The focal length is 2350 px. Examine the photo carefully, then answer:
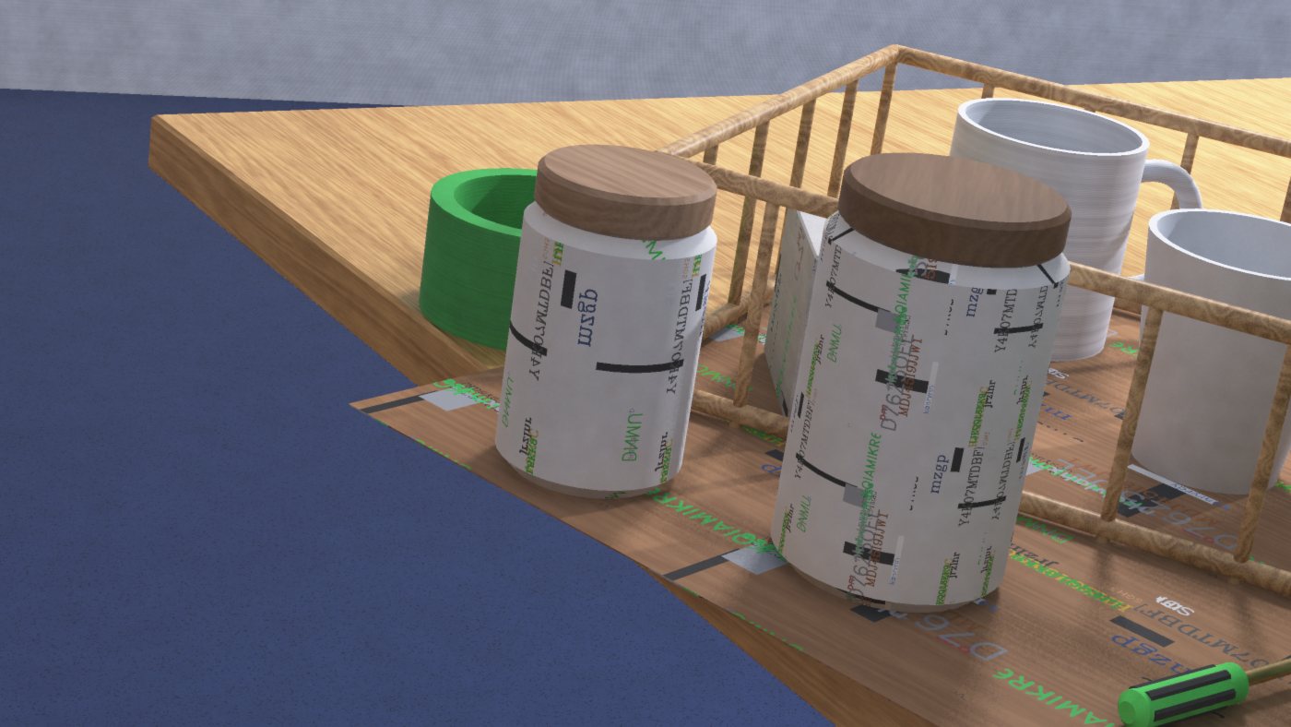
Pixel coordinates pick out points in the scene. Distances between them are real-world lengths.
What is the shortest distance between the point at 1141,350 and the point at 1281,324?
4.9 centimetres

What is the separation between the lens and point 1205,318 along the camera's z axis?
80.1 cm

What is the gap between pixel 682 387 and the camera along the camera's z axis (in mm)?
810

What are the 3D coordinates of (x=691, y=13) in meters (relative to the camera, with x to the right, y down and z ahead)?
(0.089, -0.681, 4.583)

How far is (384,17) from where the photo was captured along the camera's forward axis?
4.382 metres

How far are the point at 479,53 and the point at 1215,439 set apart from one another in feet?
12.048

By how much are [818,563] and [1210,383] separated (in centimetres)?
20.2

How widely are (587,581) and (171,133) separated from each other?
1.604 metres

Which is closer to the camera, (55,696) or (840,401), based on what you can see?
(840,401)

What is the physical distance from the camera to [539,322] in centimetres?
79.5

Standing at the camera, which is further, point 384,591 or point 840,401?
point 384,591

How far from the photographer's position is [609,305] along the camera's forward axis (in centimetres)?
78.3

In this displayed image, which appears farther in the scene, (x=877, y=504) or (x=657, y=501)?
(x=657, y=501)

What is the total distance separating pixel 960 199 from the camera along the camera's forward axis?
73.5 cm

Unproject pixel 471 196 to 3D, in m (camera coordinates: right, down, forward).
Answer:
(-0.072, -0.069, 0.981)

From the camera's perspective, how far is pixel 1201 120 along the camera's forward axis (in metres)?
1.048

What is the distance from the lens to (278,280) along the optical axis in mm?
3481
